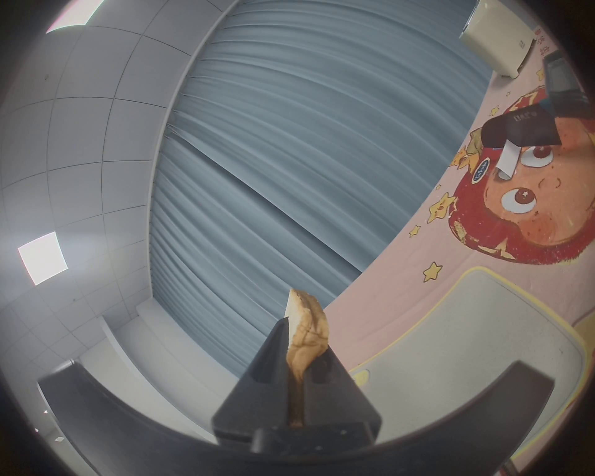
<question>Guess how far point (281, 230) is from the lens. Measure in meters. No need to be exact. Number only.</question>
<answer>1.05</answer>
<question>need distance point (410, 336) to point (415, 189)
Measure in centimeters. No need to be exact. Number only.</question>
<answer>85</answer>
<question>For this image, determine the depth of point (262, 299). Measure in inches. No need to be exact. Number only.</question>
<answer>53</answer>
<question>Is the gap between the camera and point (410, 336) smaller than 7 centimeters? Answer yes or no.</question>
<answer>no</answer>
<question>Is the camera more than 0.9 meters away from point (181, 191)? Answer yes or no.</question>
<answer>yes</answer>
